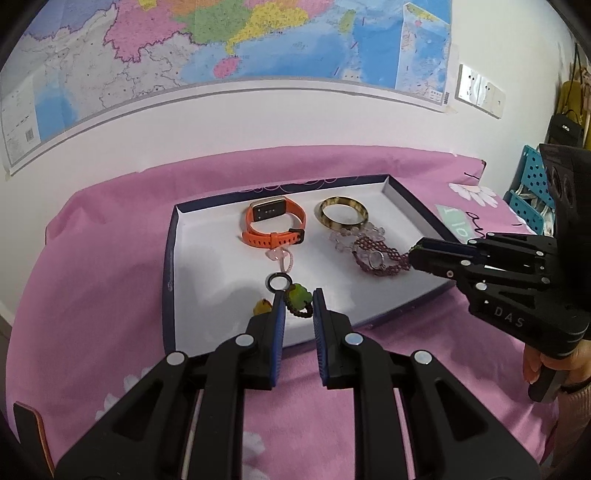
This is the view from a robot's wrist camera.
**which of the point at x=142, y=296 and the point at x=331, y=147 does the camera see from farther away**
the point at x=331, y=147

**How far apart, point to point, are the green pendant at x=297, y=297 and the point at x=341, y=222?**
16.3 cm

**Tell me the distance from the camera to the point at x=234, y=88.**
25.8 cm

